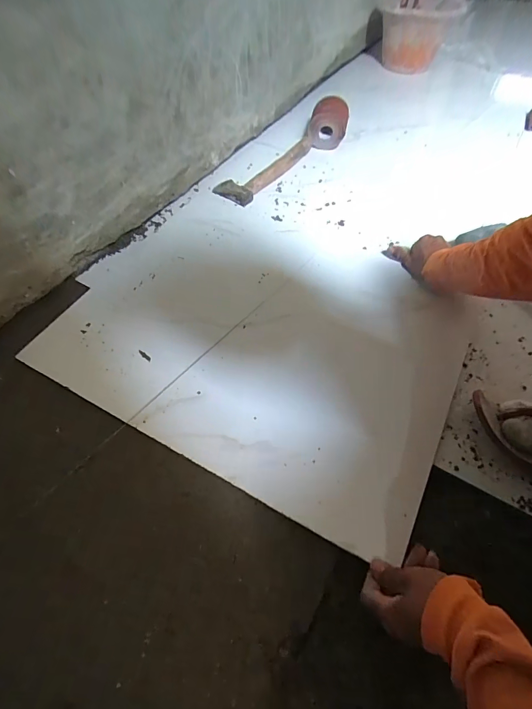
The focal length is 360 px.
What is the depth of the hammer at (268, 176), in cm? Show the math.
Edge pixels: (214, 194), (310, 140)
Real size parallel to the image plane ~ 25.1 cm
Size in pixels = sqrt((310 - 214)**2 + (194 - 140)**2) = 110 px
Depth = focal length * real size / size in pixels = 360 * 25.1 / 110 = 82.1 cm
